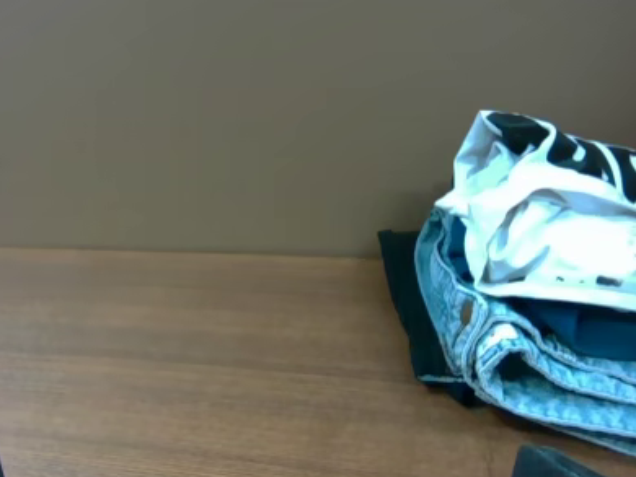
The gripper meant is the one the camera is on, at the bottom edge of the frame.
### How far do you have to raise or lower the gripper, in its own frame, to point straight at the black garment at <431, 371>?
16.3 centimeters down

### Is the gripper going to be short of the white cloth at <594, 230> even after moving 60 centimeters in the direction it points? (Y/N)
N

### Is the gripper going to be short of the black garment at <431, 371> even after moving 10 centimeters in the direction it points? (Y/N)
Y

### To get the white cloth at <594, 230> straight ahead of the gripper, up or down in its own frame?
Down

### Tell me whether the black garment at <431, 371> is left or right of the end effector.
Right

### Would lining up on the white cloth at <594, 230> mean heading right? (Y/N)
Y

